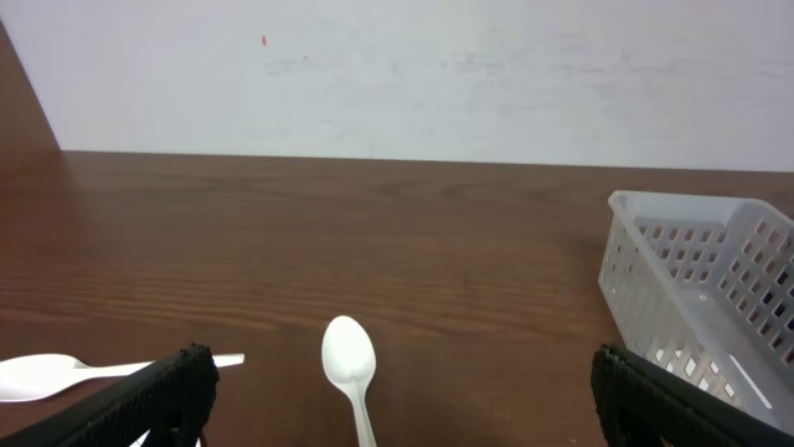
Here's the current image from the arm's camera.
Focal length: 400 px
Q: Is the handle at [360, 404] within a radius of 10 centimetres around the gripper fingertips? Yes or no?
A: No
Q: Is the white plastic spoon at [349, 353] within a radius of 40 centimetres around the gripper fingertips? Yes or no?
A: Yes
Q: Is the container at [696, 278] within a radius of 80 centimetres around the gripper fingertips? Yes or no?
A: Yes
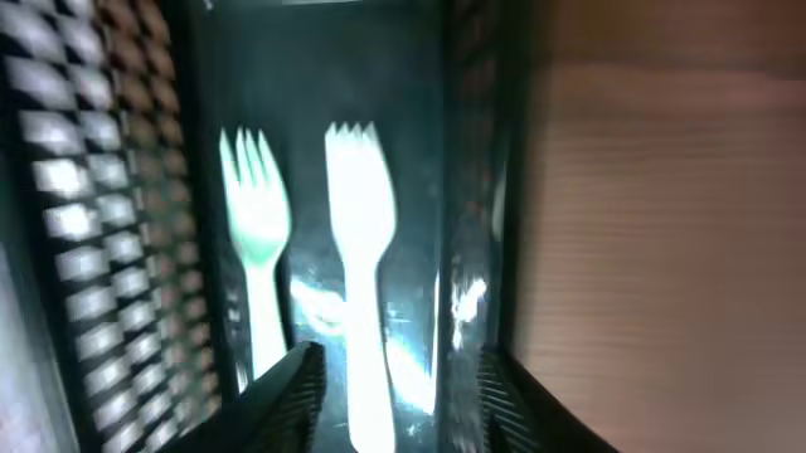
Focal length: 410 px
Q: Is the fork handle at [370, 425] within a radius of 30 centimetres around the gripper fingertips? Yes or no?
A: Yes
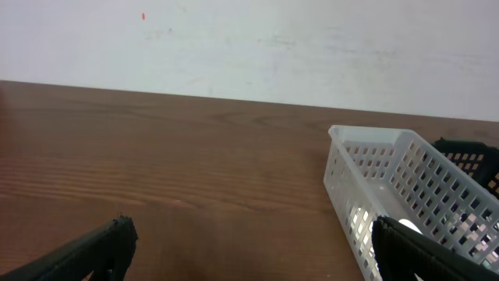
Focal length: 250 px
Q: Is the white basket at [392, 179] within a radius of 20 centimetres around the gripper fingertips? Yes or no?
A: No
